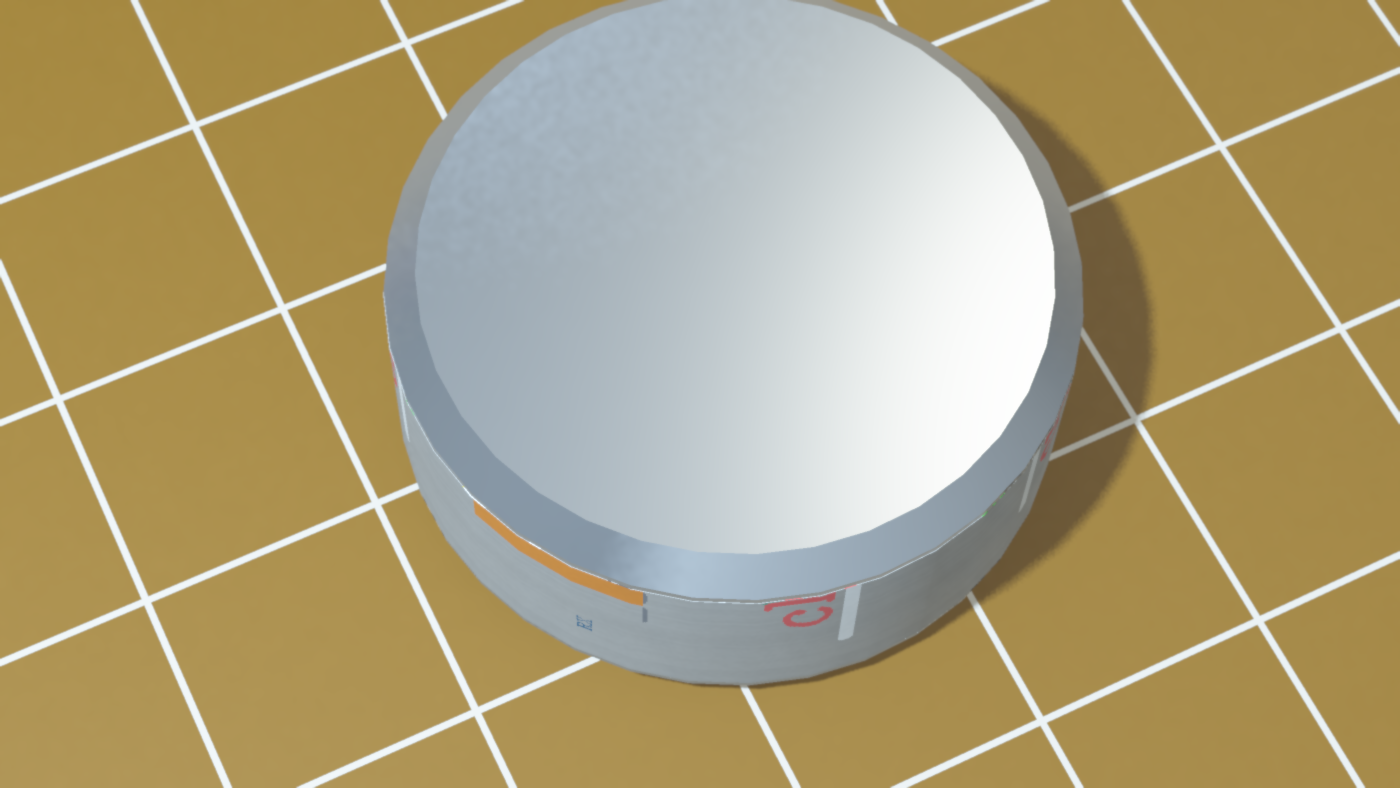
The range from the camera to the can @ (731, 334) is 355 mm.
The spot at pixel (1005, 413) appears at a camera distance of 351 mm.
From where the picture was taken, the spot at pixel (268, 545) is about 380 mm away.
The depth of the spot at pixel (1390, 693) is 374 mm.
